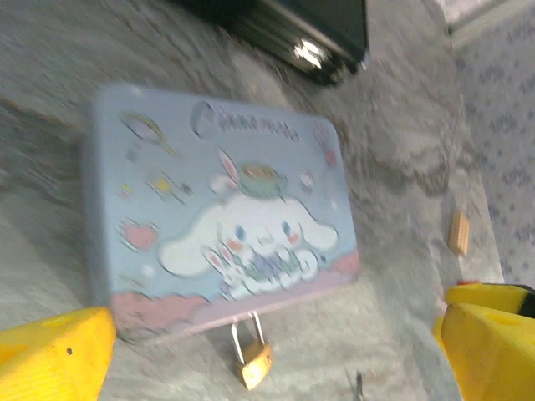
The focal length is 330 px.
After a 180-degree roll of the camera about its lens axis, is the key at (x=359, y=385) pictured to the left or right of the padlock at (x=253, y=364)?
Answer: left
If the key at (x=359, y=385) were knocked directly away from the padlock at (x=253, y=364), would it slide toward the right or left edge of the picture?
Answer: right
